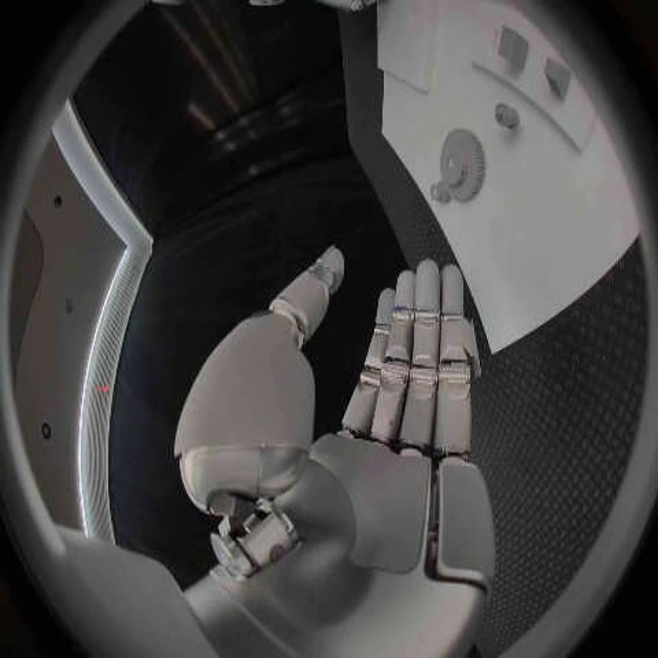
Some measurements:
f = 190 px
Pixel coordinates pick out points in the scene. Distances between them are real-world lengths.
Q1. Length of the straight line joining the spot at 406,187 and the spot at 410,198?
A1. 18 millimeters

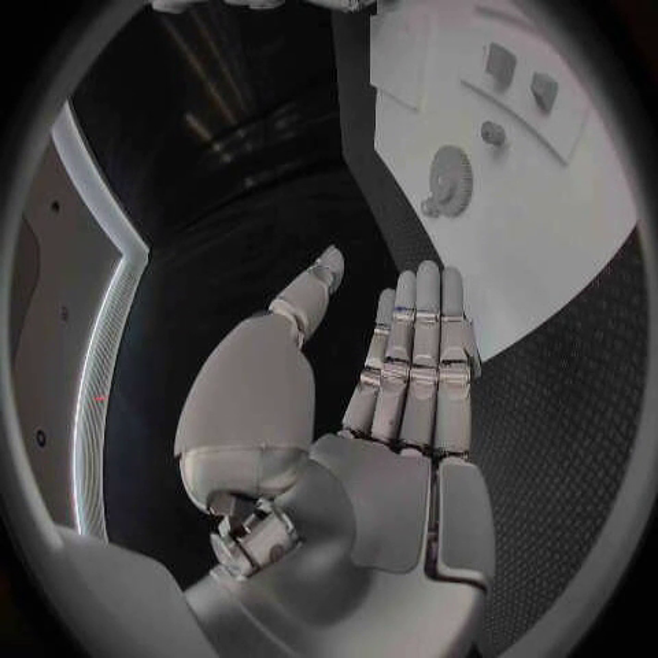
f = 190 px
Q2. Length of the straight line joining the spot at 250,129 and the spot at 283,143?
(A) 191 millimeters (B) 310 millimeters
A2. A

